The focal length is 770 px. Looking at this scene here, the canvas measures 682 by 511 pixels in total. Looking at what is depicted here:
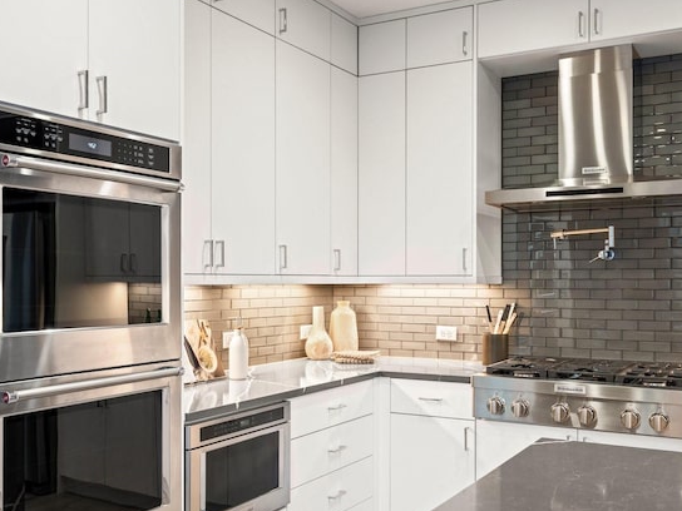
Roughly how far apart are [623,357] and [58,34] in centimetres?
316

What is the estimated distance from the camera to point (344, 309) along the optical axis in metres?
4.57

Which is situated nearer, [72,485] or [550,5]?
[72,485]

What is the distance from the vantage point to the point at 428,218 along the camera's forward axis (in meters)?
4.22

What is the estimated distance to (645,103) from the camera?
4028 mm

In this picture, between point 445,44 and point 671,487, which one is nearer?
point 671,487

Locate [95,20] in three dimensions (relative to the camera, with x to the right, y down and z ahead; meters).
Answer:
(-0.73, -0.70, 2.32)

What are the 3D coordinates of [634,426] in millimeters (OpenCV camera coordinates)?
(1296, 754, 3369)

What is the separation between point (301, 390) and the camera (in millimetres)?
3362

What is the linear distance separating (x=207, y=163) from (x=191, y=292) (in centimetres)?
70

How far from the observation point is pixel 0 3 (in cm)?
203

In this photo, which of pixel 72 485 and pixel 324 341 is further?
pixel 324 341

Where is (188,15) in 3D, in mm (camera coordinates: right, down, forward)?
(-622, -980, 3175)

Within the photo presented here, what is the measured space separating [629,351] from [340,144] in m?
1.91

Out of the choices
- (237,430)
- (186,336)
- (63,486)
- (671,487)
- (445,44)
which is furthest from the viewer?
(445,44)

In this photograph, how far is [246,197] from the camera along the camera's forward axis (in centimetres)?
350

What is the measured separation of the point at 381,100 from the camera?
4.40 meters

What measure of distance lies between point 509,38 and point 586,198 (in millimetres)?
965

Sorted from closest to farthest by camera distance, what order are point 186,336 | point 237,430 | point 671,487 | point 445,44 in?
point 671,487 → point 237,430 → point 186,336 → point 445,44

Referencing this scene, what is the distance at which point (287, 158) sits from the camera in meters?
3.82

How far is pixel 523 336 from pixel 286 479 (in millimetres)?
1710

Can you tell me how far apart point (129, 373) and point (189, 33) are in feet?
4.93

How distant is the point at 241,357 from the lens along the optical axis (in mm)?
3616
